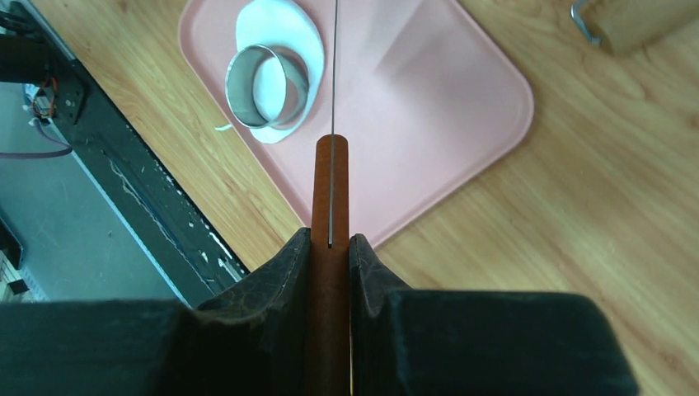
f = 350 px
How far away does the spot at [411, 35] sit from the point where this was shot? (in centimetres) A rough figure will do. 27 centimetres.
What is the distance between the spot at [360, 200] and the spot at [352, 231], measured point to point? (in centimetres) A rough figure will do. 3 centimetres.
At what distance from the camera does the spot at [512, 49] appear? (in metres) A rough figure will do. 0.24 metres.
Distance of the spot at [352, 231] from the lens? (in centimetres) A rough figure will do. 33 centimetres.
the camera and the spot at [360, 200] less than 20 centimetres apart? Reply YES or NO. NO.
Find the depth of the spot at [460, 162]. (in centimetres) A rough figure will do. 28 centimetres.
